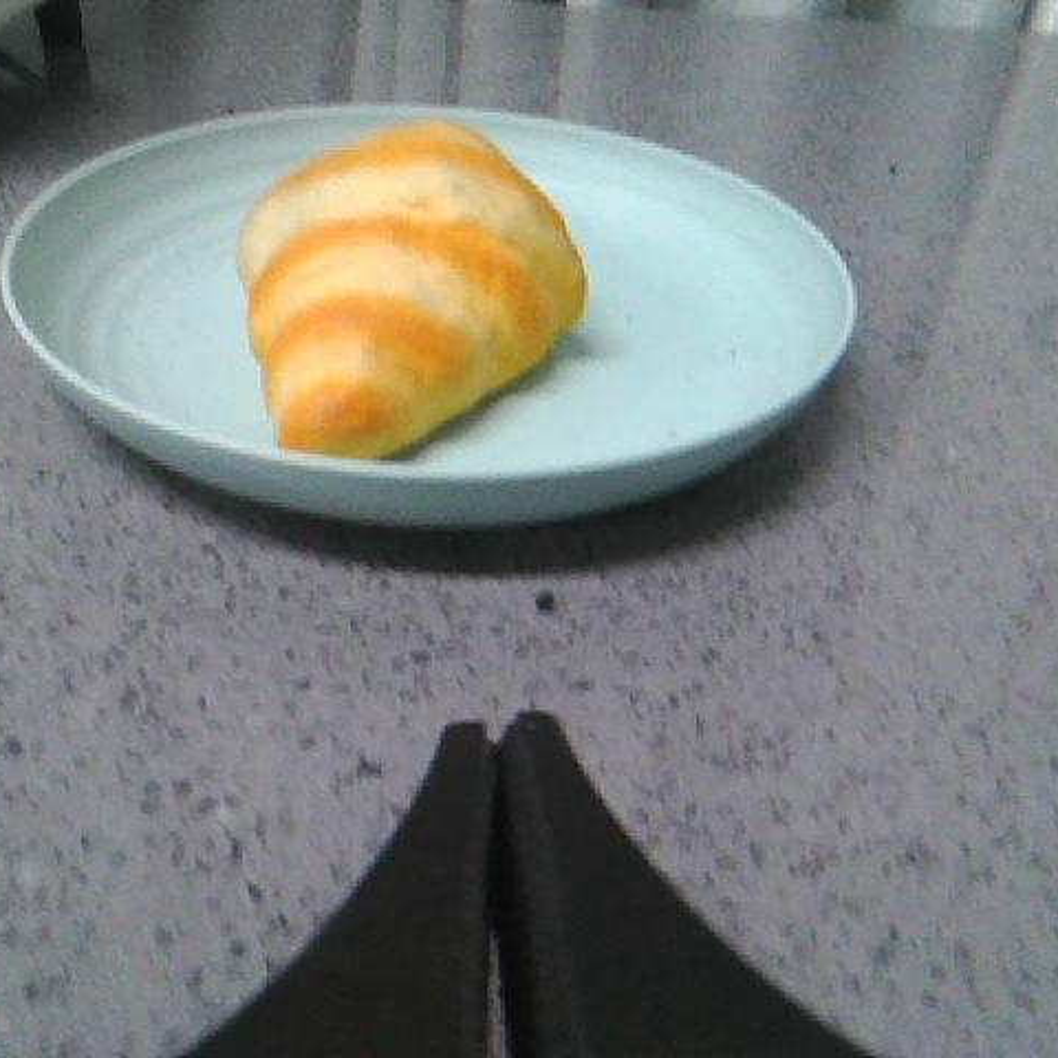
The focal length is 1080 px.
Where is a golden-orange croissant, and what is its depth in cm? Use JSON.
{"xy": [415, 276], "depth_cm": 23.3}
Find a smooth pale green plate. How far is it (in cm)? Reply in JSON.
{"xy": [713, 329], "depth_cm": 29.2}
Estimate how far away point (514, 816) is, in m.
0.09
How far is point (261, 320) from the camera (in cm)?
24.0
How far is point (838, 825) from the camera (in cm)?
16.9
